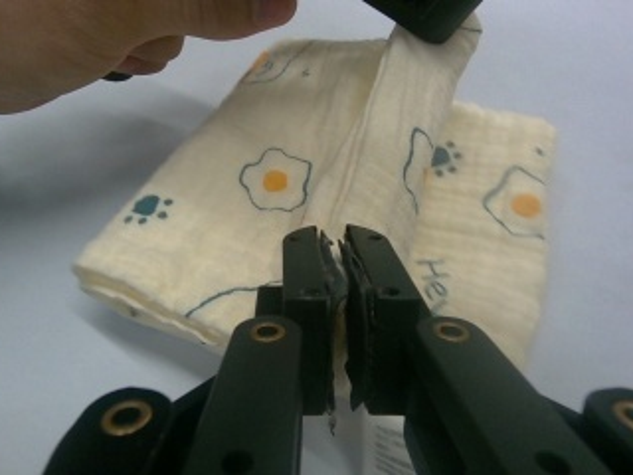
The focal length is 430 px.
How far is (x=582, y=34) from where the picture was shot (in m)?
0.24

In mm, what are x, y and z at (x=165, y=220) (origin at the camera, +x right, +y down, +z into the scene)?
(-58, -6, 161)

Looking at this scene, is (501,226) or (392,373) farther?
(501,226)

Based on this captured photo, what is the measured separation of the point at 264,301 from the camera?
0.295 feet

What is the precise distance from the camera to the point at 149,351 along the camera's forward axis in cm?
15.6

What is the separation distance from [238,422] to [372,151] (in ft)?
0.28

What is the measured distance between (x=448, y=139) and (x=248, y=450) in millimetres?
169

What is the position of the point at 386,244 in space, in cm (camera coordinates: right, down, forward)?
(1.5, 0.2, 9.6)

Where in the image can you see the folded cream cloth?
[311, 208]

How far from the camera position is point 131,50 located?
15.0 centimetres

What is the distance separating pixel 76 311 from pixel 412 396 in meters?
0.15

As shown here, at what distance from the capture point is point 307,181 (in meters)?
0.17

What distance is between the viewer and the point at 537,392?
57 mm

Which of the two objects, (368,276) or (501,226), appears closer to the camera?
(368,276)

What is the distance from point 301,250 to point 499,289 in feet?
0.28

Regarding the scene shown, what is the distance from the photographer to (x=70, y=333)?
162 millimetres

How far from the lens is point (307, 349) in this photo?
7.7 cm

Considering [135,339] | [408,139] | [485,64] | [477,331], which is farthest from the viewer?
[485,64]
